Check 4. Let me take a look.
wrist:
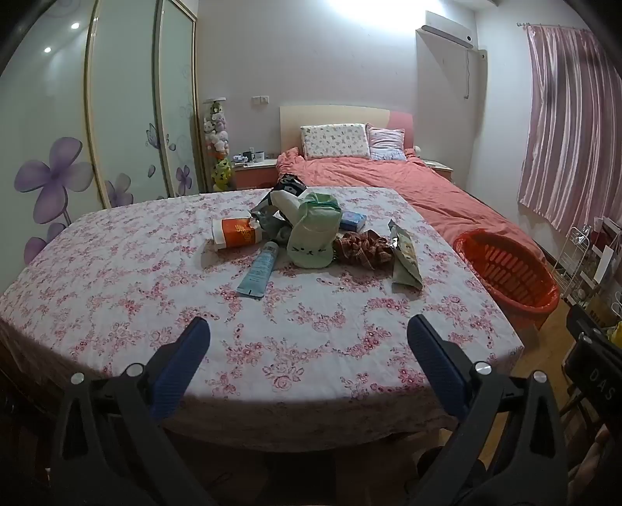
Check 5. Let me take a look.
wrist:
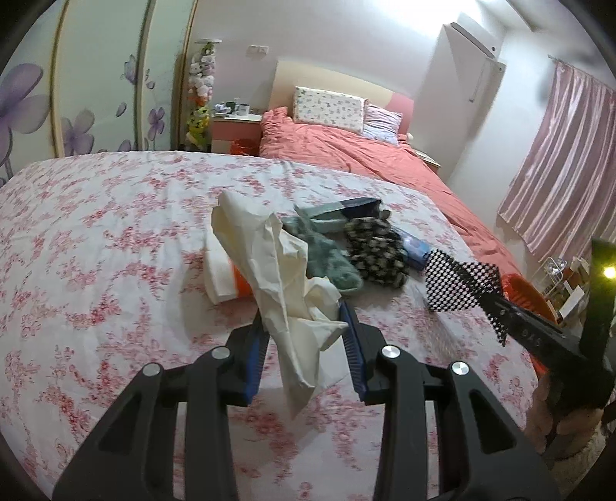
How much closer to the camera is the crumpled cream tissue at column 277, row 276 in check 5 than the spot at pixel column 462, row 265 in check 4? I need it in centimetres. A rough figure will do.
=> 27 cm.
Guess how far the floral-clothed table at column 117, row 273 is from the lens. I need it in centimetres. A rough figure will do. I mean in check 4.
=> 34 cm.
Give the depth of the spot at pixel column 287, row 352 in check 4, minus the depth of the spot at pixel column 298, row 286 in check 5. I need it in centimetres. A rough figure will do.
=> 13 cm.
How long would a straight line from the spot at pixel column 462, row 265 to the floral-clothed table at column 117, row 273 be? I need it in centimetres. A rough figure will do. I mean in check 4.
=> 63 cm.
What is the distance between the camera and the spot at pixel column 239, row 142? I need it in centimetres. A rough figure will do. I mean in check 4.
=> 228 cm.
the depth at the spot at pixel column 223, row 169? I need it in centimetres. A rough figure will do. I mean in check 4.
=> 224 cm.
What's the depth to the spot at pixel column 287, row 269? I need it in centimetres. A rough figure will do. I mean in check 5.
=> 11 cm.
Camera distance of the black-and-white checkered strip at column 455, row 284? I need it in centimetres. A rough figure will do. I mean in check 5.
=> 23 cm.
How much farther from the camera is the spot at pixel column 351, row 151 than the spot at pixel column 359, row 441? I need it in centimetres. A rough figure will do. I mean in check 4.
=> 195 cm.
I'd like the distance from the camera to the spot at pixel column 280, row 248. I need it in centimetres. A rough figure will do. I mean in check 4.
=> 41 cm.
